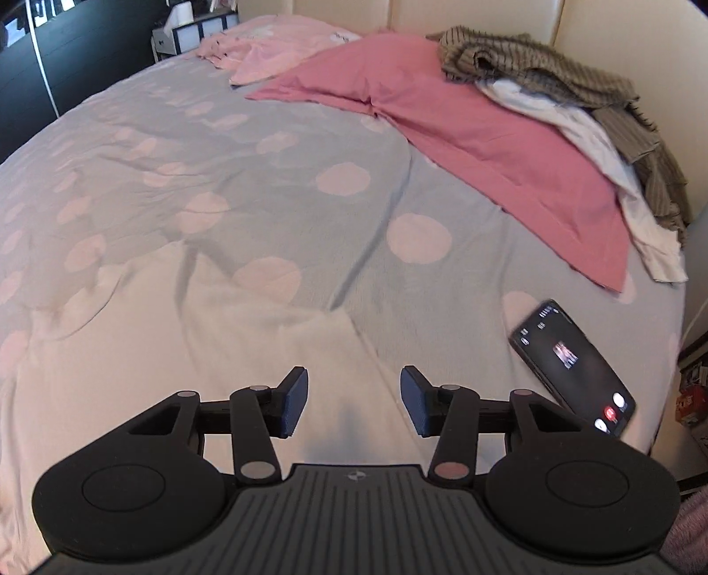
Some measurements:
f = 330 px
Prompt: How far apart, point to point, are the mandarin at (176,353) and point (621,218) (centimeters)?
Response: can't see any mandarin

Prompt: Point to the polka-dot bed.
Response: (266,177)

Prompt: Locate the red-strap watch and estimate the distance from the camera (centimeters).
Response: not visible

